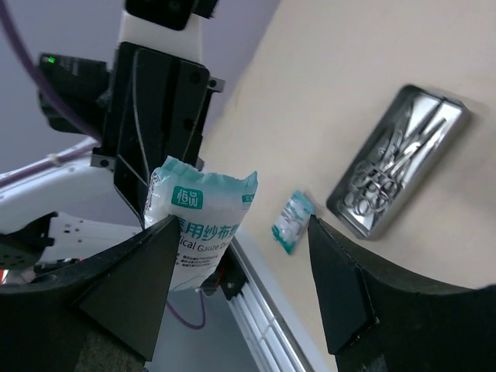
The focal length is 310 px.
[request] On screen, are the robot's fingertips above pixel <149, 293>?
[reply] Yes.
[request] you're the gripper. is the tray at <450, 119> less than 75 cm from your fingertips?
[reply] Yes.
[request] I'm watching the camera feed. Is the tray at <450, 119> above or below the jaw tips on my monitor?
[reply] Above.
